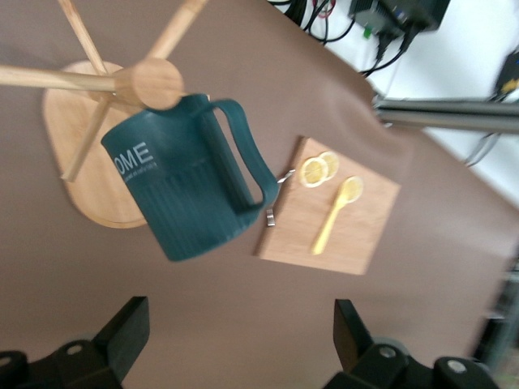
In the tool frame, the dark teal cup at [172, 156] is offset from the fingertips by 4 cm to the left, 9 cm up and 3 cm forward.
